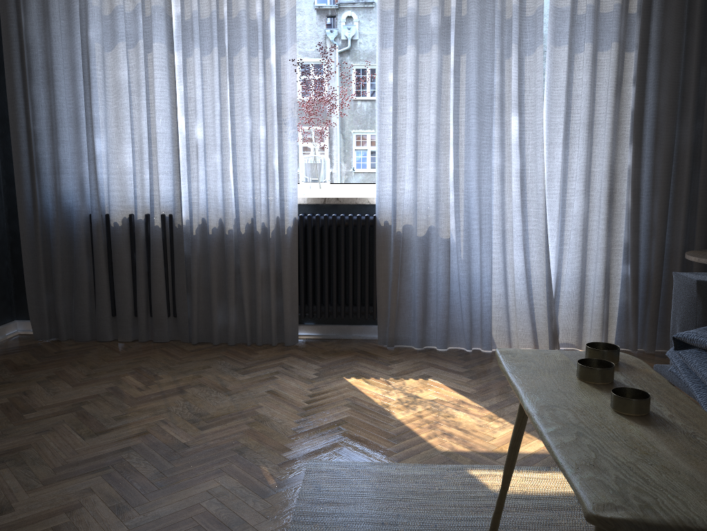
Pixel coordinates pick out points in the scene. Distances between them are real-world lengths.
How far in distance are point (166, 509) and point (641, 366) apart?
1.34 m

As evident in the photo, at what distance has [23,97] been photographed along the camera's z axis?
11.1 ft

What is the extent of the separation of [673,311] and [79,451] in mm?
2239

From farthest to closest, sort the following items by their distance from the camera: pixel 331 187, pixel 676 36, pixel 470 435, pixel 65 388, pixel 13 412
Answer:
pixel 331 187 → pixel 676 36 → pixel 65 388 → pixel 13 412 → pixel 470 435

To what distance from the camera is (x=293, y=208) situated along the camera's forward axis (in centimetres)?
340

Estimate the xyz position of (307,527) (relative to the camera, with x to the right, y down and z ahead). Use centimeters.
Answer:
(-13, 69, 167)

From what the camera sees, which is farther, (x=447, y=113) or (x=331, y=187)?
(x=331, y=187)

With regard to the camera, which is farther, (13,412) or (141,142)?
(141,142)

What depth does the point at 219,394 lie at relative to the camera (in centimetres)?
271

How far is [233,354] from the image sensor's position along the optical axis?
3327 millimetres

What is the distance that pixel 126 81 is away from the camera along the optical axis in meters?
3.38

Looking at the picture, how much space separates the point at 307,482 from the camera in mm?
1925

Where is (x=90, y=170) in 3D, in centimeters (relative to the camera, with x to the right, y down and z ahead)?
(-147, -58, 342)

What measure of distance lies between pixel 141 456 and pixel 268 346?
1406mm

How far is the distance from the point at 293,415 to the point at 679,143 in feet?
8.00

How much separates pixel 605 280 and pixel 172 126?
2510 mm

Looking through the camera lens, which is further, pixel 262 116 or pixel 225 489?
pixel 262 116

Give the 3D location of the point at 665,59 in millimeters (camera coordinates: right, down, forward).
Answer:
(1604, -1111, 3150)

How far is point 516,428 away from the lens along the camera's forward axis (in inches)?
54.6

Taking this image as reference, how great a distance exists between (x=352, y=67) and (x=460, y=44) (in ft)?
2.39

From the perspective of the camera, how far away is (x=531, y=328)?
3387 mm

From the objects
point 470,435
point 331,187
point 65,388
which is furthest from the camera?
point 331,187

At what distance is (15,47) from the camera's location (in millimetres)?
3347
